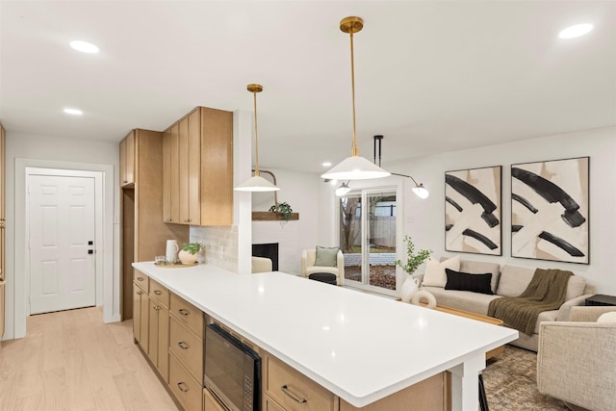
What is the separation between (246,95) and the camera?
2.78m

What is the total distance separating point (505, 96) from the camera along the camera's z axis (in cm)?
281

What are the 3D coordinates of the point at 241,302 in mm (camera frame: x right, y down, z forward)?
(-408, 592, 2152)

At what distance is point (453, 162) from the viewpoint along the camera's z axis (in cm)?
537

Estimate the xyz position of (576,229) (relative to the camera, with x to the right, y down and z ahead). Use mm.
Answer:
(3074, 276, 4051)

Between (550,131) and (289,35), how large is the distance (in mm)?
3630

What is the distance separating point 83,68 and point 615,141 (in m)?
5.00

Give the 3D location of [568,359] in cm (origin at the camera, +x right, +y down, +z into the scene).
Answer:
(191, 113, 259)

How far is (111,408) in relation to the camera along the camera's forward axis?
2.62m

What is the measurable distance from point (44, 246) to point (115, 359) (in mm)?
2598

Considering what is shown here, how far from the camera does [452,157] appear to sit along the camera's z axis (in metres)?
5.38

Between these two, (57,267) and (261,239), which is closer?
(57,267)

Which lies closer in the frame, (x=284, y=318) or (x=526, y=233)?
(x=284, y=318)

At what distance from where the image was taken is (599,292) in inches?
154

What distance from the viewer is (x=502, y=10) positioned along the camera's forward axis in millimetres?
1610

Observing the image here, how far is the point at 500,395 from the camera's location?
9.39ft

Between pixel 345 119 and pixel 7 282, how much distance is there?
407 centimetres

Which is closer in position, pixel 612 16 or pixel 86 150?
pixel 612 16

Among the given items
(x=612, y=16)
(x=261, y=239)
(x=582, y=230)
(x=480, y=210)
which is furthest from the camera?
(x=261, y=239)

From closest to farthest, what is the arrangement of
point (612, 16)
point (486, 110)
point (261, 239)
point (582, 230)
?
point (612, 16), point (486, 110), point (582, 230), point (261, 239)

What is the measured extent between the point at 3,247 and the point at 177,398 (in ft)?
9.00

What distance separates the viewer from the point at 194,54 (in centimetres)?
205

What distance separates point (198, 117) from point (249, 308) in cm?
183
